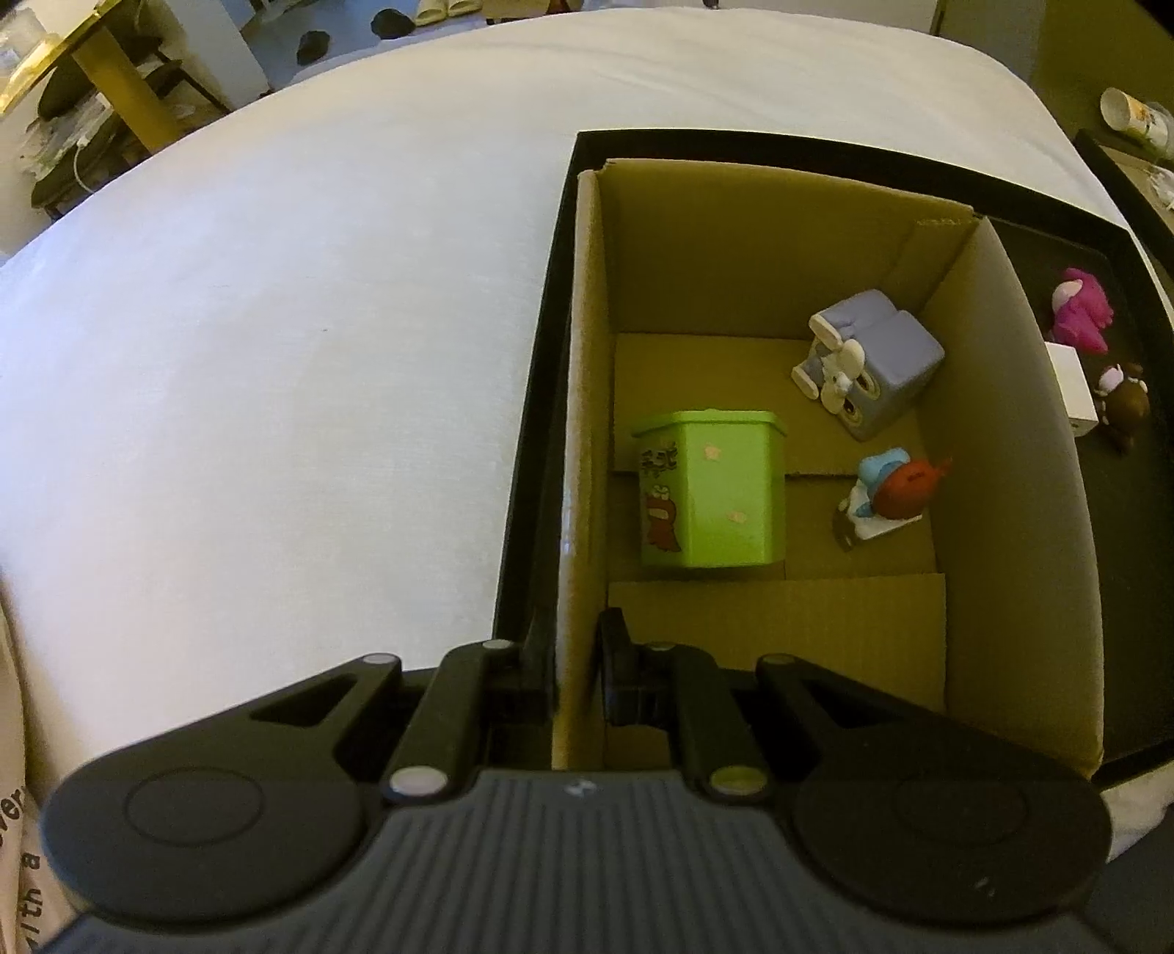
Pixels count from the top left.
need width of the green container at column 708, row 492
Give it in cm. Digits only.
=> 4.8
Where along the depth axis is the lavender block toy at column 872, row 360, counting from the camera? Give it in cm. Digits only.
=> 17.7
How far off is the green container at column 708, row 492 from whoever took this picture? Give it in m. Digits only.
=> 0.164
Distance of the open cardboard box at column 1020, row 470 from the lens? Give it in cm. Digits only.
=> 14.0
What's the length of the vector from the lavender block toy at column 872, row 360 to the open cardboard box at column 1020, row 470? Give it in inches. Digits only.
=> 2.7
